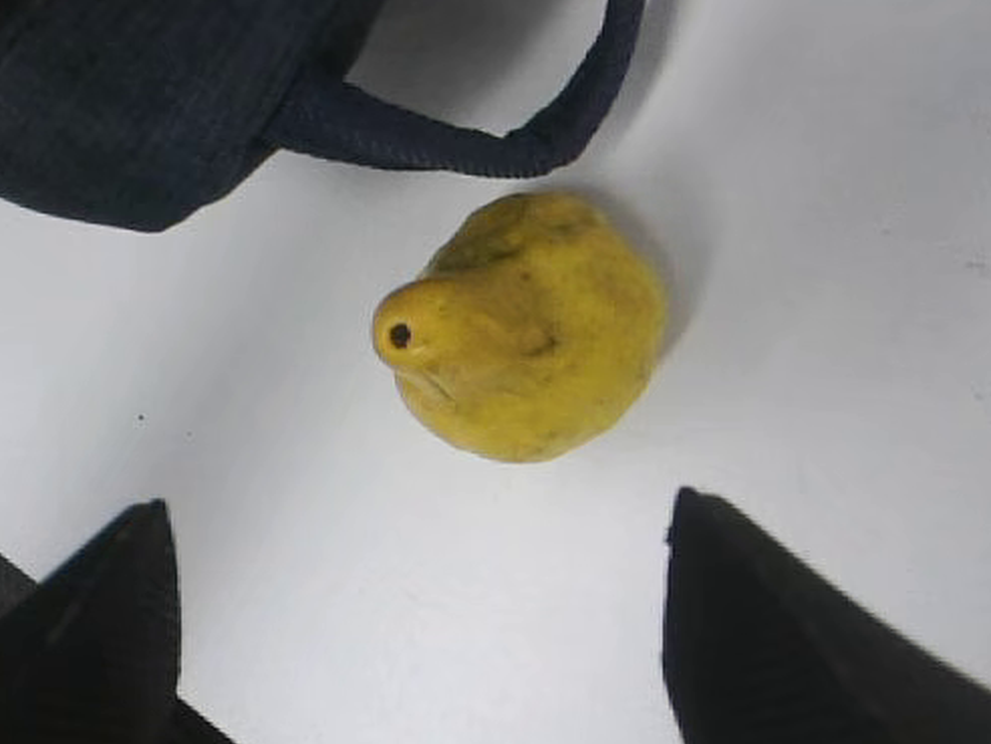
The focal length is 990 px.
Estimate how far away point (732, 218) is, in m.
0.296
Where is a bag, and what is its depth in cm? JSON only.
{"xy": [148, 53], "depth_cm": 15.8}
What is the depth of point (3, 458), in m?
0.356
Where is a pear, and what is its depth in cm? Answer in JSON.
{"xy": [518, 347], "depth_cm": 23.0}
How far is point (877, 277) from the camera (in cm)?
28.6
